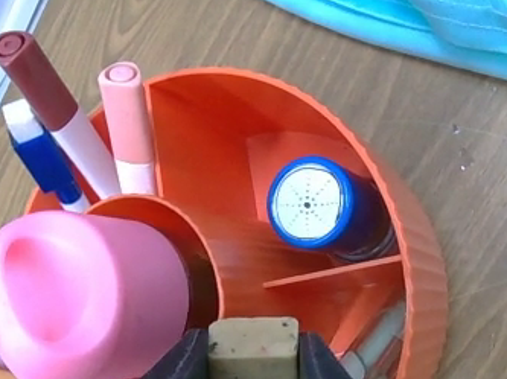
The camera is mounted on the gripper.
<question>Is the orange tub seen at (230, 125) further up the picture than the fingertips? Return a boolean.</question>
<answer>True.</answer>
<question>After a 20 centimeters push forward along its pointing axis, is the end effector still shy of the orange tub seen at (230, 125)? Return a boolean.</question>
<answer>False</answer>
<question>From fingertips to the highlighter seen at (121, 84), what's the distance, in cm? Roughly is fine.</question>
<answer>8 centimeters.</answer>
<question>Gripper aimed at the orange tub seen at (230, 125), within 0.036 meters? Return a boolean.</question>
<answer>True</answer>
